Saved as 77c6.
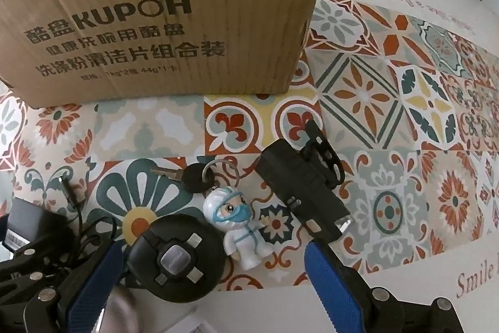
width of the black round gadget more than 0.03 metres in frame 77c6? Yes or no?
yes
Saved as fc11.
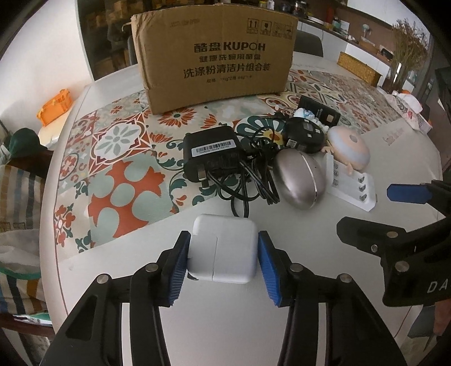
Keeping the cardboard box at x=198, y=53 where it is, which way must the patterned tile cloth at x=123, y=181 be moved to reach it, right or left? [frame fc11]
right
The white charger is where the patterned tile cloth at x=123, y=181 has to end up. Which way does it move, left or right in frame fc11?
right
